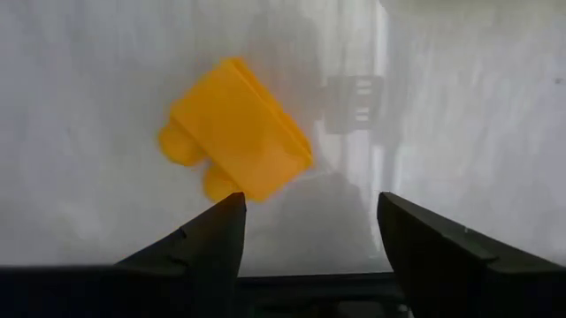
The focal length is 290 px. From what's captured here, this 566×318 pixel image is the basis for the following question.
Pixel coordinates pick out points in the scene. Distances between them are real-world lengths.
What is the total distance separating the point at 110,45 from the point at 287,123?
10.8cm

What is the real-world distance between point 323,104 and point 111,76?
0.12 meters

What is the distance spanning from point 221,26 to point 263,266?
16.0cm

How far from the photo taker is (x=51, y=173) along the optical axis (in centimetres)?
18.7

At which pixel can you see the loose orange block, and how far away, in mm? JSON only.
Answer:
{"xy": [237, 155], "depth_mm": 146}

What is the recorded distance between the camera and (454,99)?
0.16 meters

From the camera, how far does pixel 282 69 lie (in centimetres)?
16.0

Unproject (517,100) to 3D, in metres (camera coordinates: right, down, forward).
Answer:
(0.133, -0.034, 0.161)

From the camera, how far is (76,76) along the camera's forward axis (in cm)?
16.5

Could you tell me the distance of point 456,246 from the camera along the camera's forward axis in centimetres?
6.5

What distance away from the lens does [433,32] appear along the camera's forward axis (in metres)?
0.15

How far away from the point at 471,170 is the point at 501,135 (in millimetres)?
26

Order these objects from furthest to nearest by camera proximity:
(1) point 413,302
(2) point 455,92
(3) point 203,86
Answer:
(2) point 455,92
(3) point 203,86
(1) point 413,302

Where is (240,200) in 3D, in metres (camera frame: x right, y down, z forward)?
(-0.014, 0.014, 0.097)

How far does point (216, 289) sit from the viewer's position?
0.239ft

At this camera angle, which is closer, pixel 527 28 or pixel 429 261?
pixel 429 261

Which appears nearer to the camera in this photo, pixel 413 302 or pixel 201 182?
pixel 413 302

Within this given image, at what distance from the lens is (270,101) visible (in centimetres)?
15.0
